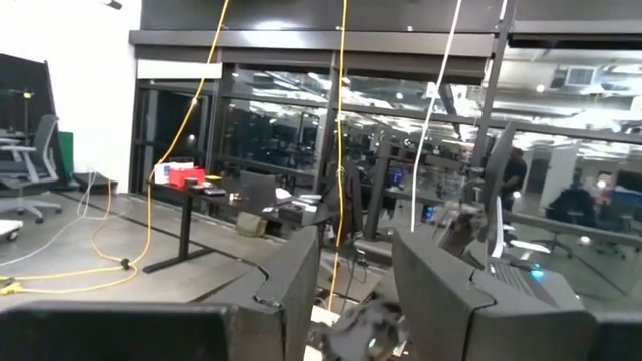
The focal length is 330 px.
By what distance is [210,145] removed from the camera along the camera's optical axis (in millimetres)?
4259

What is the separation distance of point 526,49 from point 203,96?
148.53 inches

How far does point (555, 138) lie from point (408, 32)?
1741mm

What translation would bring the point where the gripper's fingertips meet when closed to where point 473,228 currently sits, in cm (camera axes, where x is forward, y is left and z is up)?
(50.4, -27.4, -6.5)

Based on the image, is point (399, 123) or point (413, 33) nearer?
point (413, 33)

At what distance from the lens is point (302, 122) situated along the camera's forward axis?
3.85 metres

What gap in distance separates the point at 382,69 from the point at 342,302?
2.31 m

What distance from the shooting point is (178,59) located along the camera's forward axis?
440.6 centimetres

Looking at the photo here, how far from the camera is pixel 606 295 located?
2991 millimetres

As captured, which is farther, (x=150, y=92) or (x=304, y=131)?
(x=150, y=92)

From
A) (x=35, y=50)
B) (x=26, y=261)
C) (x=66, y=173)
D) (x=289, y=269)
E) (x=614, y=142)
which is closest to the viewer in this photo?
(x=289, y=269)

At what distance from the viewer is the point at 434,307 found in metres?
0.07

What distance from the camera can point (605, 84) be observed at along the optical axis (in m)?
2.89

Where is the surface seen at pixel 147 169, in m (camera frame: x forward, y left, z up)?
(4.858, 2.651, 0.207)

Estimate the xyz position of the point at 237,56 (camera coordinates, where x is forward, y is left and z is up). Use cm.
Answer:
(397.6, 106.8, 156.3)

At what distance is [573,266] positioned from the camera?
3.08 meters

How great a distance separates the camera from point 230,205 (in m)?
2.33

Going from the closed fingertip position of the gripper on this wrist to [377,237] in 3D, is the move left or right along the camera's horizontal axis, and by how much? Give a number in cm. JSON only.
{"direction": "right", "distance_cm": 20.0}

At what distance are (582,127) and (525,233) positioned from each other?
1113 millimetres

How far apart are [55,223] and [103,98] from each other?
2.06m

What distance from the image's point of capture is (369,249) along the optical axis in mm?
1191

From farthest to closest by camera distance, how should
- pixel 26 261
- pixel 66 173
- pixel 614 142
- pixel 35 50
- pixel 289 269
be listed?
pixel 66 173 → pixel 35 50 → pixel 614 142 → pixel 26 261 → pixel 289 269

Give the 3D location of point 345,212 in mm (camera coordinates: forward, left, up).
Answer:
(2823, -186, -246)

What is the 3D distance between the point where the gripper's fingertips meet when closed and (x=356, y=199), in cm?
279.2

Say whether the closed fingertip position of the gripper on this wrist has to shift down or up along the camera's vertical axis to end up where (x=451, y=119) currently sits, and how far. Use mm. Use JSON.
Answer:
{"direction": "up", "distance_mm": 678}

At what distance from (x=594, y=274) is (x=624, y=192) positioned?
2.641 feet

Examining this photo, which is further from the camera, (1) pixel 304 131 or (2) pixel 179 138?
(2) pixel 179 138
